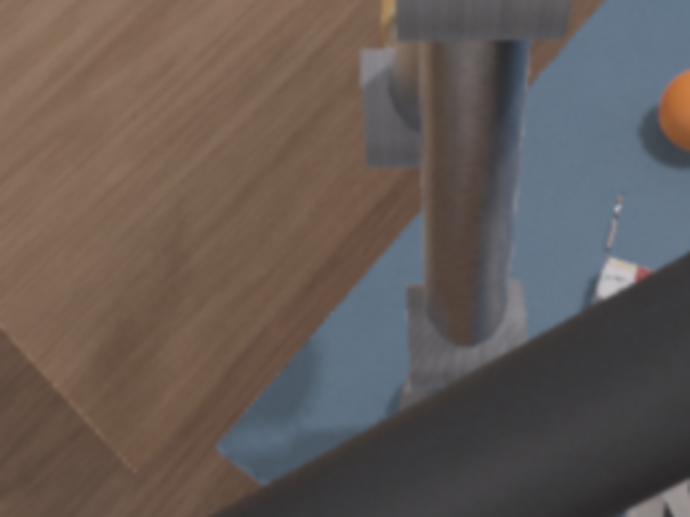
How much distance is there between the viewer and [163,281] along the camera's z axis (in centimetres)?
147.8

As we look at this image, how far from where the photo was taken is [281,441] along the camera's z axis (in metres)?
0.97

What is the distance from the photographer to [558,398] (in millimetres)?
380

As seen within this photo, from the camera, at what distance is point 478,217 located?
66.6cm

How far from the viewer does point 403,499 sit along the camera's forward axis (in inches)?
15.53

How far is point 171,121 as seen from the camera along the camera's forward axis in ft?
4.22
